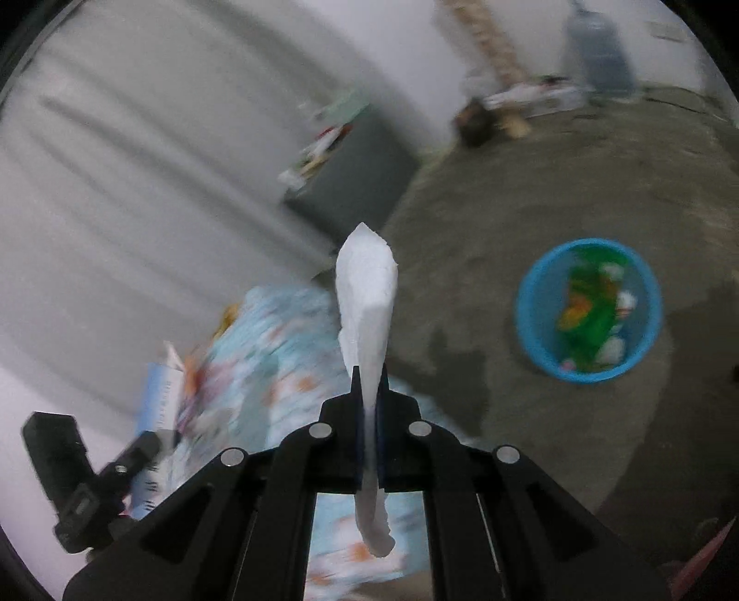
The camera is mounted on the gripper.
in the picture how much farther away the spot at 454,114 is than the flowered table seen at 282,342
I need it in millimeters. Format: JSON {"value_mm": 792}
depth of the spot at 440,303 relative to the spot at 299,407, how much more
I need it in millimeters. Format: JSON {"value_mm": 575}
Depth estimate for the spot at 436,134, please. I need it in millimeters. Format: JSON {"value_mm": 1164}
Which is further off, the blue bin seen at 589,310 or the spot at 364,426? Format: JSON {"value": "blue bin seen at 589,310"}
Please tell me the depth of the spot at 315,257 as seen from the camera. I need it in millimeters. Format: JSON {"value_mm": 1351}
